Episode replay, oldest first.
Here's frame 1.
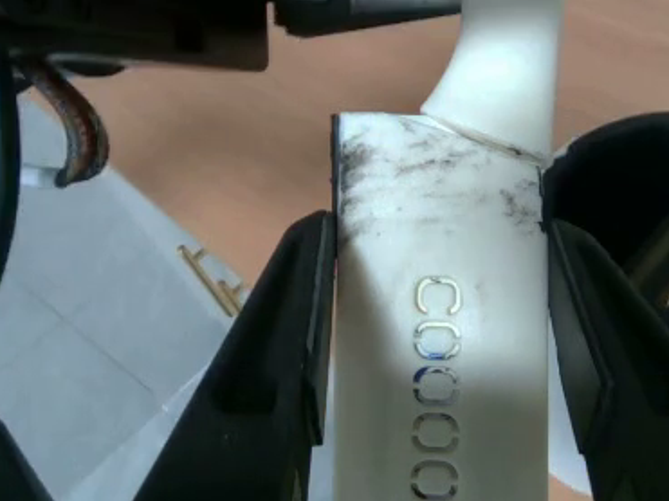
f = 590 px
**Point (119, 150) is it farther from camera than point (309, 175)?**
yep

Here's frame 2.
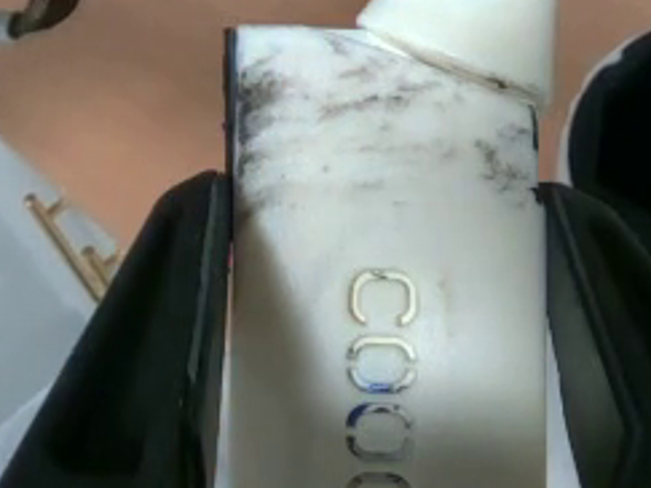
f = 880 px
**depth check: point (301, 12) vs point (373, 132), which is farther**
Between point (373, 132) and point (301, 12), the one that lies farther from the camera is point (301, 12).

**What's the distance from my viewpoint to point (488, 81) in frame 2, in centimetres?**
The camera's distance to point (488, 81) in frame 2 comes out to 13 cm.

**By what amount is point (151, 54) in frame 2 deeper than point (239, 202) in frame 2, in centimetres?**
From the camera, point (151, 54) in frame 2 is more distant than point (239, 202) in frame 2 by 56 cm.

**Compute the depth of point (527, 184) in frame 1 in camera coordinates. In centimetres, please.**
The camera sees point (527, 184) in frame 1 at a depth of 13 cm.

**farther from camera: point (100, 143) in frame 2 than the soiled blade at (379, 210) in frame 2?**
yep

